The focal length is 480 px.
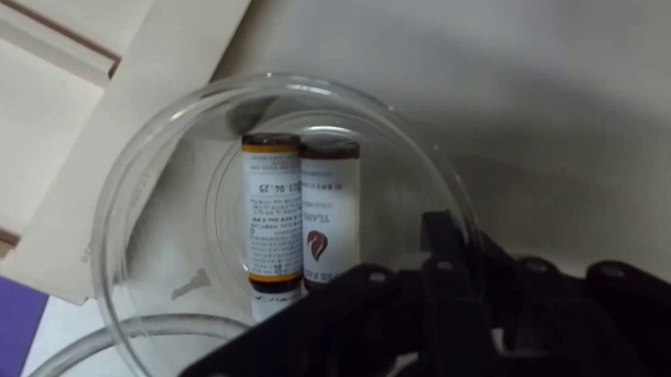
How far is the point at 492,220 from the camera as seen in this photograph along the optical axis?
29.3 centimetres

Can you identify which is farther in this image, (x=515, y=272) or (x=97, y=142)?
(x=97, y=142)

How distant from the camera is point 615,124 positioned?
322 millimetres

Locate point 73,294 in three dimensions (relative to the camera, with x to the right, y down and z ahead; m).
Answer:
(-0.108, 0.044, 0.207)

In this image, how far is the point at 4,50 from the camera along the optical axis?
0.733 feet

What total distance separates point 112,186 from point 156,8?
0.08 metres

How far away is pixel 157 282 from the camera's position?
8.28 inches

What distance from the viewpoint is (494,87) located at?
29.8 centimetres

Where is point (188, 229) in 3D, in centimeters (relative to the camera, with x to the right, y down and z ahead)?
(-6.2, 1.7, 20.8)

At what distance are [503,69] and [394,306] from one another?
8.99 inches

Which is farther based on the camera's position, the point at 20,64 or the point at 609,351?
the point at 20,64

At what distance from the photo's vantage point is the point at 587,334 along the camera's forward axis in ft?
0.29

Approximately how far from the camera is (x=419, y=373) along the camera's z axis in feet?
0.30

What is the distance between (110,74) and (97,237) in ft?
0.25

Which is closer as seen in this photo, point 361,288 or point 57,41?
point 361,288

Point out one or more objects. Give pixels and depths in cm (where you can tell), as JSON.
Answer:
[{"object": "bowl", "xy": [396, 196]}, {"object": "text-covered bottle", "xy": [274, 215], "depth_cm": 15.7}, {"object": "emblem bottle", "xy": [332, 210]}]

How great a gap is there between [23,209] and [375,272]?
0.586ft

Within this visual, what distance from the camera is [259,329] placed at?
3.97 inches
